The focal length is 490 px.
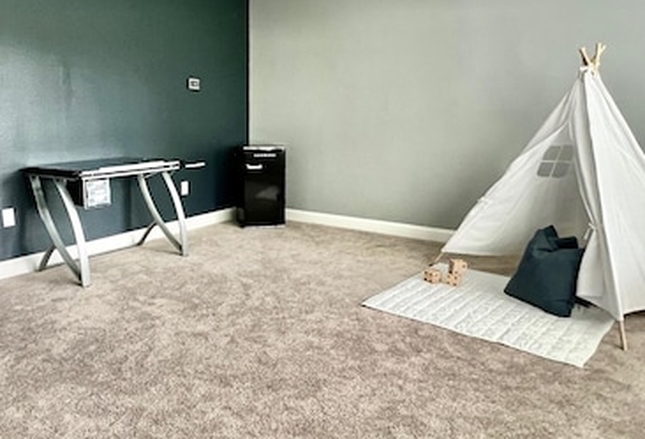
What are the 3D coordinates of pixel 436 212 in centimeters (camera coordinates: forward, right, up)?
(423, 97, 7)

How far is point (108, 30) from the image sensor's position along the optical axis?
11.9 ft

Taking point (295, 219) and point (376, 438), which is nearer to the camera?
point (376, 438)

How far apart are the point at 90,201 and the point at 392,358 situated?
2.15m

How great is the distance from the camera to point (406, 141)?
426 cm

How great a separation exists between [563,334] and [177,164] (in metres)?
2.72

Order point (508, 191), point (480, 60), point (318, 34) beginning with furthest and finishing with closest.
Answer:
point (318, 34) > point (480, 60) > point (508, 191)

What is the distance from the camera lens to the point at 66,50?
3.40 metres

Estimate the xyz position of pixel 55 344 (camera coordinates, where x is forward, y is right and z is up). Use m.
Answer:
(2.36, -1.26, -0.58)

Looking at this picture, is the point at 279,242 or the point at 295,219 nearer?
the point at 279,242

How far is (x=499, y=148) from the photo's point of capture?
3.86 meters

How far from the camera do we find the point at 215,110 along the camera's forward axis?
4677 millimetres

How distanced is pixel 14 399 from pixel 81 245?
50.8 inches

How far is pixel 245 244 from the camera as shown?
4129mm

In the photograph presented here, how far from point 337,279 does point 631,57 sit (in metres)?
2.47

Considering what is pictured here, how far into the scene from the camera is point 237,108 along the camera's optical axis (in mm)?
4915

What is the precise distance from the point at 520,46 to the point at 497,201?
134 centimetres

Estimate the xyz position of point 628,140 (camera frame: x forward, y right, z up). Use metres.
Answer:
(2.68, 1.67, 0.44)

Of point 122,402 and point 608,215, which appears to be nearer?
point 122,402

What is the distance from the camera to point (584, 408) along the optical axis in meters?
1.93

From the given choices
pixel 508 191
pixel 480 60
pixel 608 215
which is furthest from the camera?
pixel 480 60

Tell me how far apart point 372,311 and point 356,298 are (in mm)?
197

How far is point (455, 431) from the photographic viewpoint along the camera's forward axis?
5.85ft
